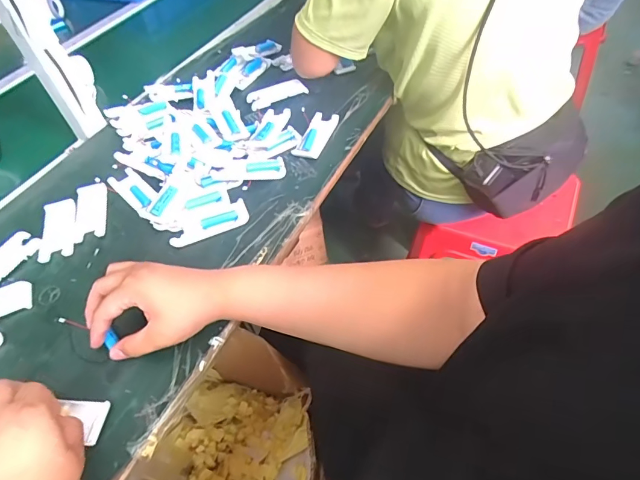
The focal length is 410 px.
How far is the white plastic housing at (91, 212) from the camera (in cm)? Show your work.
Endpoints: (99, 182), (97, 237)
Real span ≈ 7.6 cm
Span in the image = √((99 − 97)² + (237 − 182)²) = 55 px
Distance = focal length × real span / span in the image = 410 × 7.6 / 55 = 56.7 cm
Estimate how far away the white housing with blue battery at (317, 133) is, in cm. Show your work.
Endpoints: (334, 114), (305, 157)
Real span ≈ 8.1 cm
Span in the image = √((334 − 305)² + (157 − 114)²) = 52 px
Distance = focal length × real span / span in the image = 410 × 8.1 / 52 = 63.9 cm
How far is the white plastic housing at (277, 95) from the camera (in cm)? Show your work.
Endpoints: (248, 103), (304, 85)
Real span ≈ 10.2 cm
Span in the image = √((304 − 248)² + (103 − 85)²) = 59 px
Distance = focal length × real span / span in the image = 410 × 10.2 / 59 = 70.9 cm
